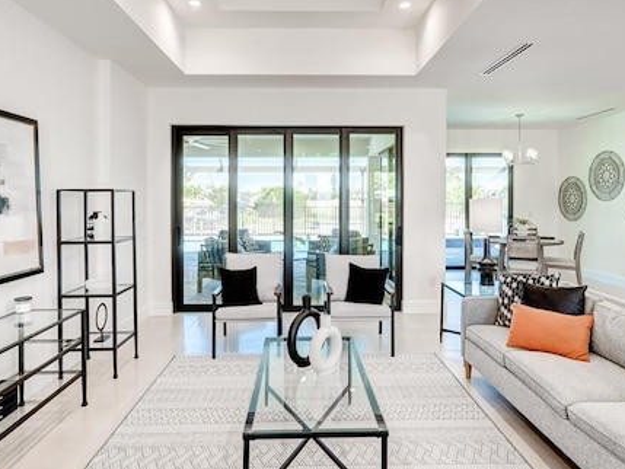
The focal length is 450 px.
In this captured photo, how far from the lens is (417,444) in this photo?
2.61 meters

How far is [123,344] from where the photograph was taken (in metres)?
4.04

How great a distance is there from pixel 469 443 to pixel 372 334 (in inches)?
82.1

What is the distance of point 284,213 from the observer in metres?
5.55

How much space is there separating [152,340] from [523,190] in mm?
7330

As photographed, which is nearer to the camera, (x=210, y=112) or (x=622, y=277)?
(x=210, y=112)

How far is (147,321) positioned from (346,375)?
337 cm

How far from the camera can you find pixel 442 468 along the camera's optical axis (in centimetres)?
240

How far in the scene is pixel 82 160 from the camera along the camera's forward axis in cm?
396

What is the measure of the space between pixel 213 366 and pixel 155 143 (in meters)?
2.89

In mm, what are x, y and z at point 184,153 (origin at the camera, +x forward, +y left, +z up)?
(5543, 1583, 1007)

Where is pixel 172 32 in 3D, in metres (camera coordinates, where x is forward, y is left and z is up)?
(4.23, 1.34, 1.94)

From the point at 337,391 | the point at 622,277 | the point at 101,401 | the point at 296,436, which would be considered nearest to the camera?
the point at 296,436

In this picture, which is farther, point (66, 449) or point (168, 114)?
point (168, 114)

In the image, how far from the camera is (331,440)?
8.64 ft

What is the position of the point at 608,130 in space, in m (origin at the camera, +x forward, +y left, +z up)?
(7.26, -4.86, 1.72)

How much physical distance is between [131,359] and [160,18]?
9.89ft

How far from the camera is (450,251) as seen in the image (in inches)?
374

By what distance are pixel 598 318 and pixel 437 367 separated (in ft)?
4.29

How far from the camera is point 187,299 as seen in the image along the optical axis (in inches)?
224

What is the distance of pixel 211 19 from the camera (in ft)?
14.4

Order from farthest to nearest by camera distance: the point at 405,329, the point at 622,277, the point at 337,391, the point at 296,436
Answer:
1. the point at 622,277
2. the point at 405,329
3. the point at 337,391
4. the point at 296,436

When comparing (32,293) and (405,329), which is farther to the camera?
(405,329)
